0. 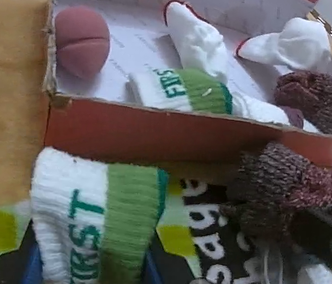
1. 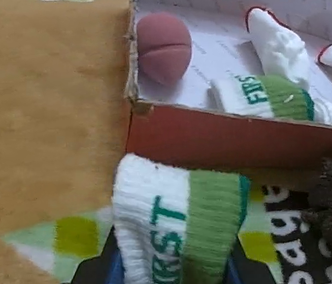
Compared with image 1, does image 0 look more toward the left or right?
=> right
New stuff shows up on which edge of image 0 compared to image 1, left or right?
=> right
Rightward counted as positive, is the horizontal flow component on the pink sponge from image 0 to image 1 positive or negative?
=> positive
